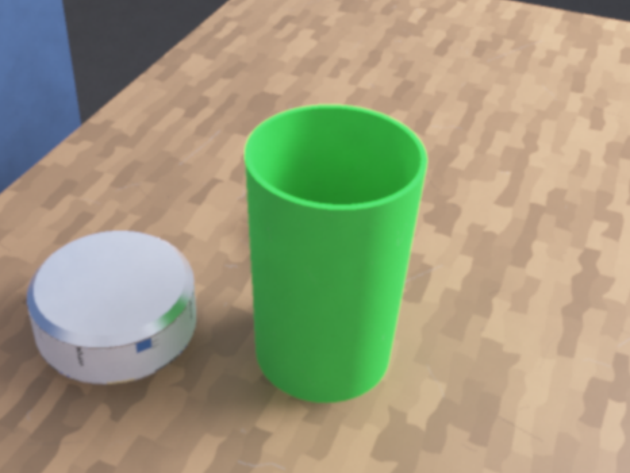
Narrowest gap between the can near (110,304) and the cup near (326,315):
1.3 inches
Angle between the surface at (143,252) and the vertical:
90 degrees
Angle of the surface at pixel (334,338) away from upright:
2 degrees
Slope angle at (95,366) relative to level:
90 degrees
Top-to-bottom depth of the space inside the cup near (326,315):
4.6 inches
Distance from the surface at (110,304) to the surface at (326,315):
4.4 inches
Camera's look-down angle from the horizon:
40 degrees
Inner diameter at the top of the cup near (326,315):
2.9 inches
